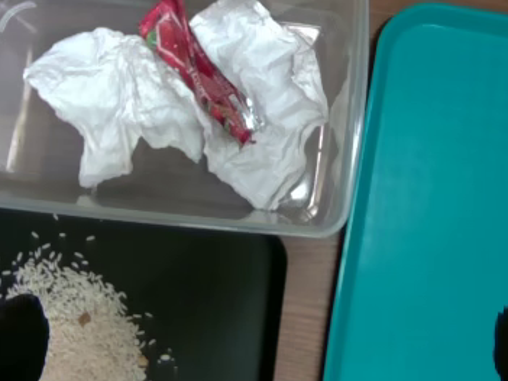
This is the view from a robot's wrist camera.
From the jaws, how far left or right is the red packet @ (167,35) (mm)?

82 left

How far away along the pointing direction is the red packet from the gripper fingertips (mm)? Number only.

296

